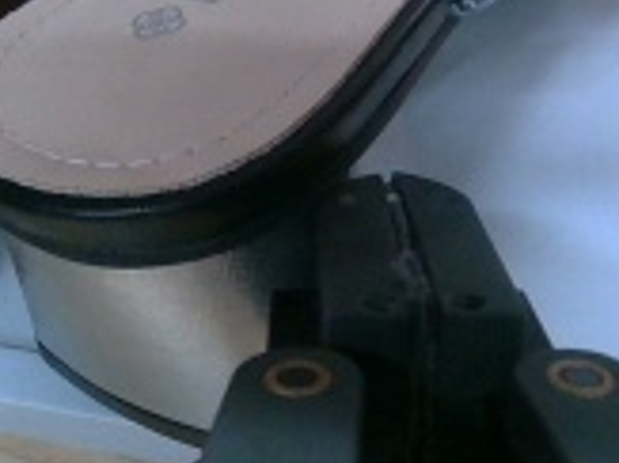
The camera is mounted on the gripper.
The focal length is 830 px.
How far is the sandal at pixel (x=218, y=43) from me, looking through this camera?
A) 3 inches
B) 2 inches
A
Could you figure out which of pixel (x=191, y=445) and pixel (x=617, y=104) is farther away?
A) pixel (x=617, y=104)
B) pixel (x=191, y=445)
A
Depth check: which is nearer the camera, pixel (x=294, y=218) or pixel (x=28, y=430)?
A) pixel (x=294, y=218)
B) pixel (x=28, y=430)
A
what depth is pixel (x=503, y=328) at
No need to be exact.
3 inches
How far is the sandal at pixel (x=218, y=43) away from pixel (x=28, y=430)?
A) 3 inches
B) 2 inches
A
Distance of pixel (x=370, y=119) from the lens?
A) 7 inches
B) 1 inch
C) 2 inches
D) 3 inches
D
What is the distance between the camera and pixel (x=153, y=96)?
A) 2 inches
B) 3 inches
B
